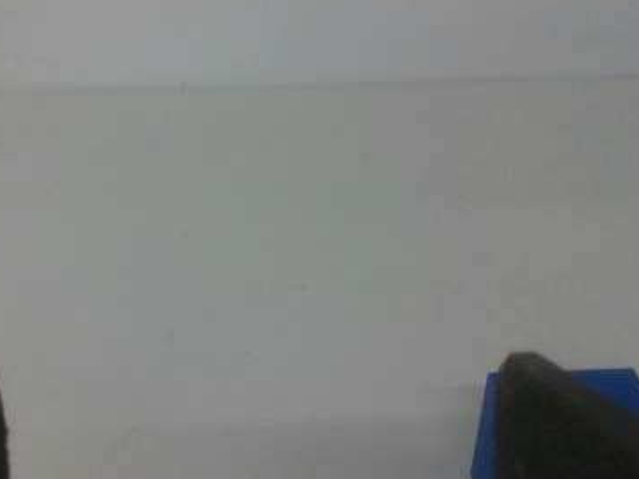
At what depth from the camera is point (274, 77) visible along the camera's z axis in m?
0.625

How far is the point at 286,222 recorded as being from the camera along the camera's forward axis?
0.471 m

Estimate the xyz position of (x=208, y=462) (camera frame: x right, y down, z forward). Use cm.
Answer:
(-4.4, 8.8, 31.8)

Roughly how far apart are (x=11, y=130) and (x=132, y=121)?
0.087m

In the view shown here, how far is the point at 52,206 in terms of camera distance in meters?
0.475

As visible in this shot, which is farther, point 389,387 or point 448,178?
point 448,178

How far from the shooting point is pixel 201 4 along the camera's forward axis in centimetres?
59.0

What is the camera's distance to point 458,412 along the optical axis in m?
0.349

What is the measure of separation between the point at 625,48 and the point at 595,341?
33.3cm

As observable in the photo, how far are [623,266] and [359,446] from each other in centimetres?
19.6

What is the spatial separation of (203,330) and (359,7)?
1.045 ft

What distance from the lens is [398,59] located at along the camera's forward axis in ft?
2.060

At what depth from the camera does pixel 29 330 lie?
38.0 cm

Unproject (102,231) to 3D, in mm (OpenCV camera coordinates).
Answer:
(-125, -4, 455)

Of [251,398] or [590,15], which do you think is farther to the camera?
[590,15]

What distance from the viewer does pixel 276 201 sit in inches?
19.29

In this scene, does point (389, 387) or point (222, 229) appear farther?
point (222, 229)

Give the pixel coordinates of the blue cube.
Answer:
[489,460]
